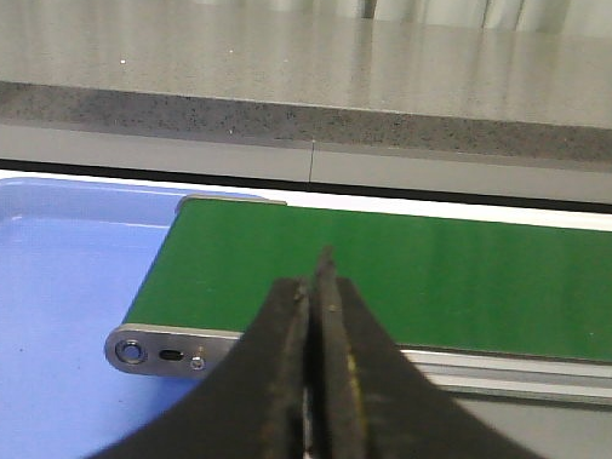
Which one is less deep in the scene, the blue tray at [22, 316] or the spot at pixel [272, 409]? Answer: The spot at pixel [272, 409], it seems.
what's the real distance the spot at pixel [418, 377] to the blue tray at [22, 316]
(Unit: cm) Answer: roughly 38.8 cm
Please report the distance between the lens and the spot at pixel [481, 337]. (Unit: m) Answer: Roughly 0.321 m.
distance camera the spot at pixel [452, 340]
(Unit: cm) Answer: It's 31.6 cm away.
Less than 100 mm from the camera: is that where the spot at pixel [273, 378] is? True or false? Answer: true
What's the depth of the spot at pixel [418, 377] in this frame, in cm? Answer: It's roughly 8.2 cm from the lens.
